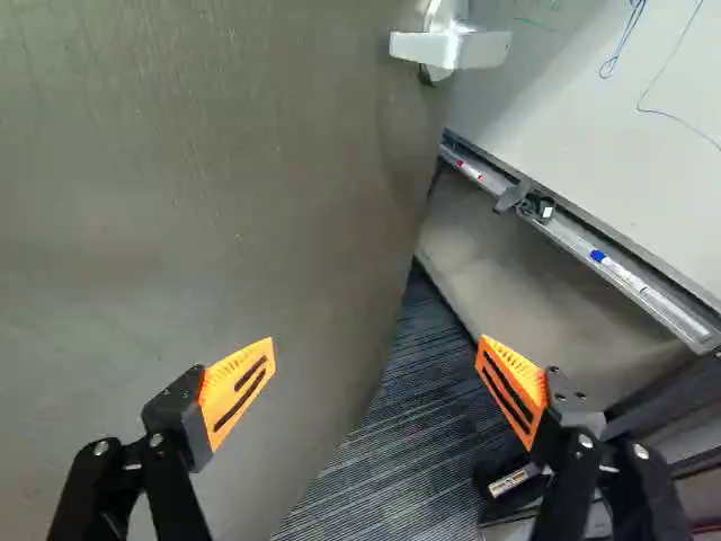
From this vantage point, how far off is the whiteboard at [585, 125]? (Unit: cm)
approximately 59.5 cm

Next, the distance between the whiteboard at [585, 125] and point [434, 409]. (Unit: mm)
approximately 966 mm

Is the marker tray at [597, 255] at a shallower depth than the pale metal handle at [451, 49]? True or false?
false

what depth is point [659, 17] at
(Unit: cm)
approximately 43.6 cm

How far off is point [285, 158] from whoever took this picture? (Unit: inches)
approximately 8.1 in

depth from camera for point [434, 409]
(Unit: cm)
approximately 101.0 cm

